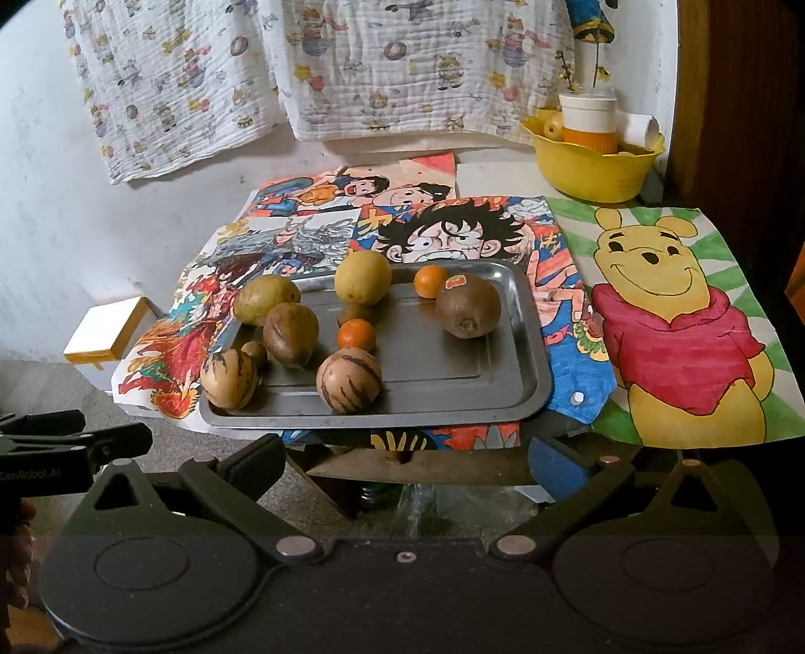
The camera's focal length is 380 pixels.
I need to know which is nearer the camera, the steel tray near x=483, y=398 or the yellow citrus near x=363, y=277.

steel tray

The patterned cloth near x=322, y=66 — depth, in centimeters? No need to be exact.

45

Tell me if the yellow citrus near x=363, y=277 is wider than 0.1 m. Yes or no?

no

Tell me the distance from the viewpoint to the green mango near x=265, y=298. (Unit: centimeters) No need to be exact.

35

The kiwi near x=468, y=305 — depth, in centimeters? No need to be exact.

30

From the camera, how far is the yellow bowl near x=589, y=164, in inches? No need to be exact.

16

